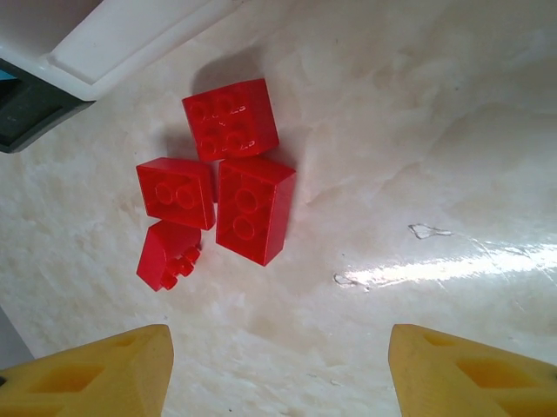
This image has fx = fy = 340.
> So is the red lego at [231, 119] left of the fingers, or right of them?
left
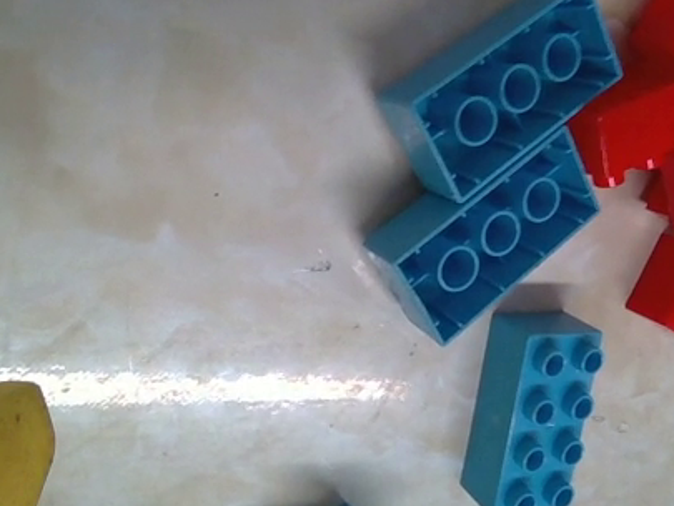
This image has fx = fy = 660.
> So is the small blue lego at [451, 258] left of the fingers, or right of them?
right
